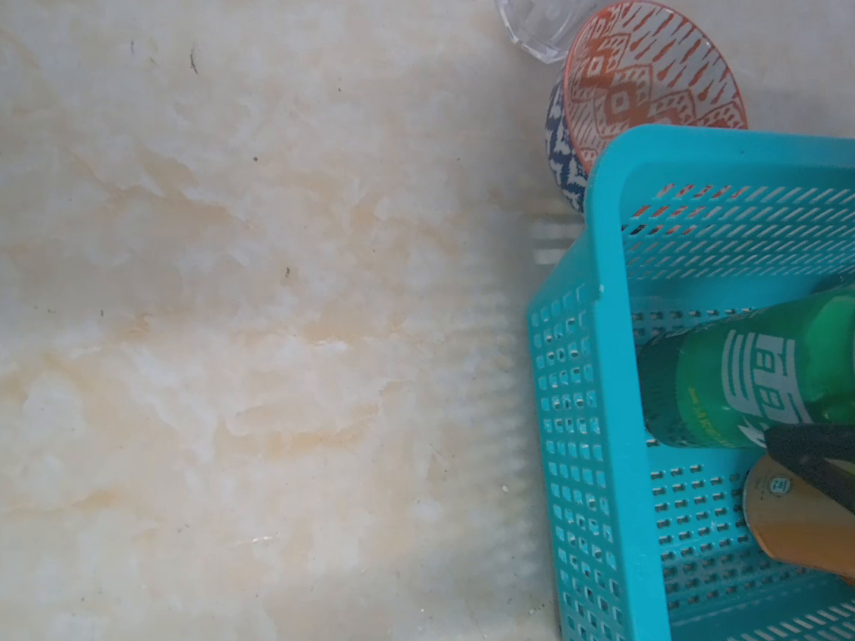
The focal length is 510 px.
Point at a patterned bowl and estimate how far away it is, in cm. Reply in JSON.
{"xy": [646, 72], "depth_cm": 27.3}
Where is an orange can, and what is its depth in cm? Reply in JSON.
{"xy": [807, 531], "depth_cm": 27.4}
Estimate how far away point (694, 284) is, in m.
0.310
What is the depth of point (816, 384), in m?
0.202
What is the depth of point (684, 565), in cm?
30.0
